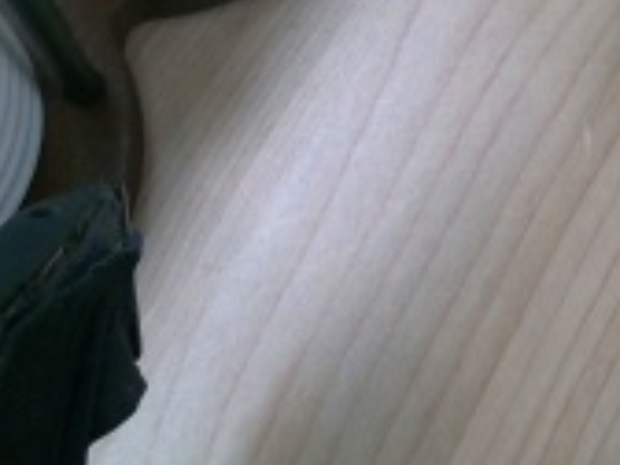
[request] I need the actual distance from the spot at (319, 138) to the spot at (97, 83), not the on-screen one. In centimeters, please.
[reply] 4.5
[request] What's the camera depth reading for the spot at (90, 374)? In centimeters, please.
[reply] 8.5
[request] Let me check the distance from the spot at (230, 452) to the spot at (97, 60). In centimeters, please.
[reply] 8.1
[request] What's the as-the-crow-flies distance from the spot at (190, 182) to the spot at (138, 153)? In centimeters, please.
[reply] 1.2
[request] How far into the scene is the spot at (190, 182), counting from the camera? In centimeters, please.
[reply] 16.8
[request] Tell me the distance from the viewpoint to the spot at (97, 83). In centimeters, please.
[reply] 16.0
[request] Can you tell how far the spot at (138, 153) is from the camera? In centimeters, please.
[reply] 16.5
[request] In this picture, how far from the camera is the spot at (97, 60)? In centimeters, please.
[reply] 16.5
